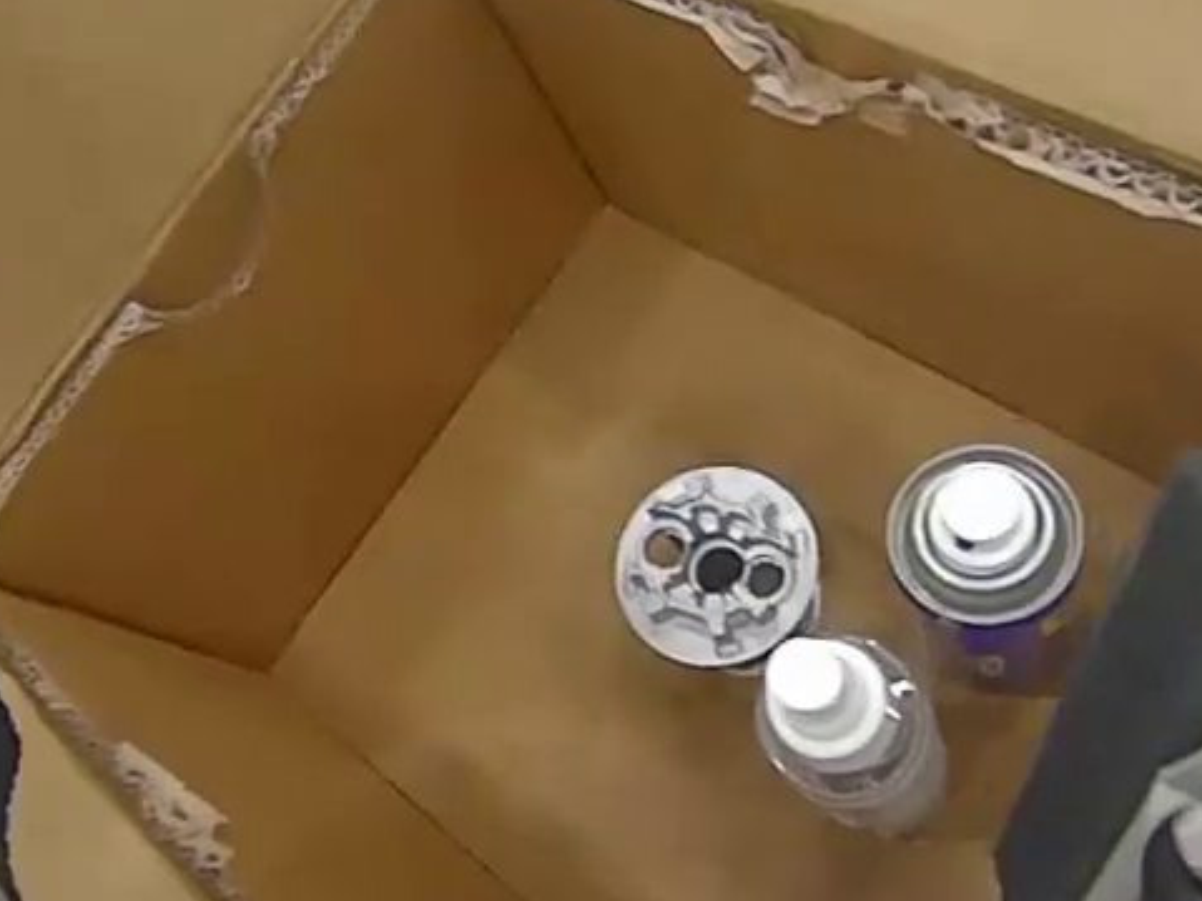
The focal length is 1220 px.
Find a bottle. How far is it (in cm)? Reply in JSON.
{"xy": [841, 709], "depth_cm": 26.1}
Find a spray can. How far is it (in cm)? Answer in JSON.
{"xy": [987, 525], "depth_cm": 27.0}
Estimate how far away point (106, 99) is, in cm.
31.3
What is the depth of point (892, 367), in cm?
40.5
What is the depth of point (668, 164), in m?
0.39
